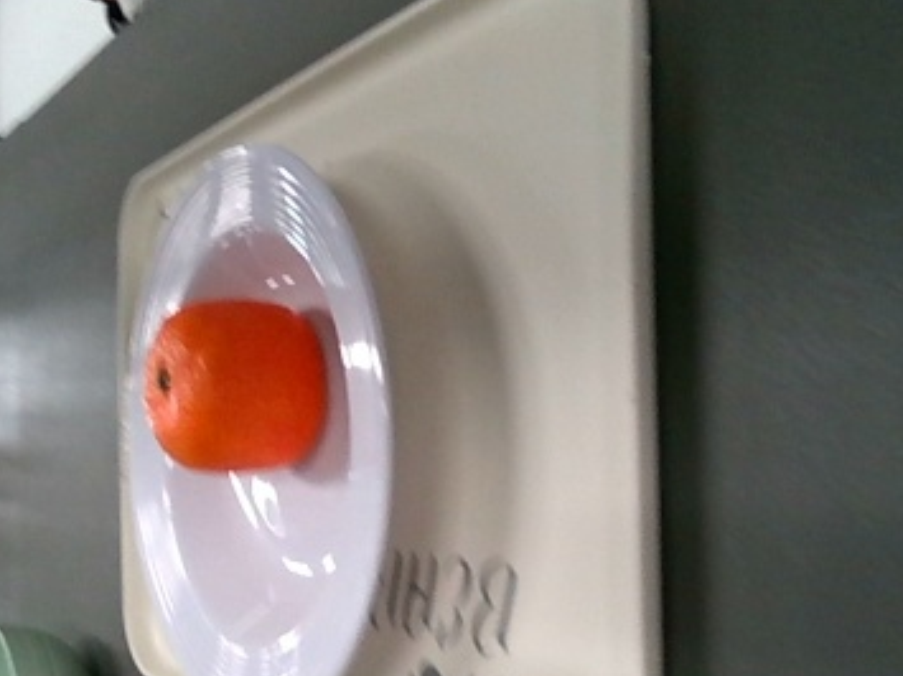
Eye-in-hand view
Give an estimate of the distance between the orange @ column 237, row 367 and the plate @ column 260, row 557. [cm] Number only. 10.8
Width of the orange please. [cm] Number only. 6.7
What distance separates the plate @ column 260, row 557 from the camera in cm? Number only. 42.7
